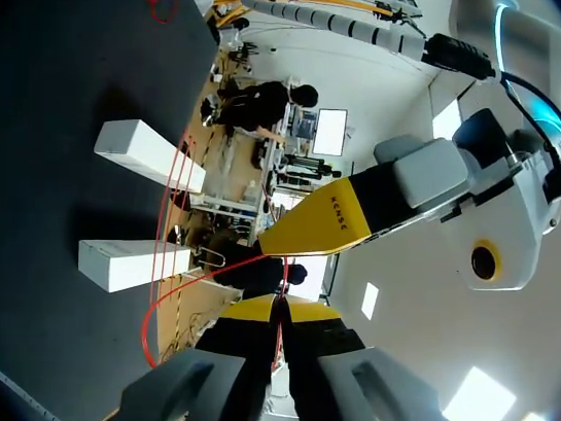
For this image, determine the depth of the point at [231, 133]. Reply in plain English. Seen from the camera, the point at [231, 133] lies at a depth of 2732 mm.
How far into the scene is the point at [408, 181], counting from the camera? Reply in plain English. Measured from the camera, the point at [408, 181] is 75 mm away.
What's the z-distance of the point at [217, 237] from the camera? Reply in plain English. The point at [217, 237] sits 1816 mm from the camera.
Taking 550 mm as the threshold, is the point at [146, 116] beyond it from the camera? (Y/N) N
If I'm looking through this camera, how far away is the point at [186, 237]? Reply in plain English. Relative to the camera, the point at [186, 237] sits at a depth of 2154 mm.
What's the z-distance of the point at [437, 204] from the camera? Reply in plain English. The range from the camera to the point at [437, 204] is 72 mm.
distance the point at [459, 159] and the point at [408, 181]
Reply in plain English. Measured point to point, the point at [459, 159] and the point at [408, 181] are 29 mm apart.
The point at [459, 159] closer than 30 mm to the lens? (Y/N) N
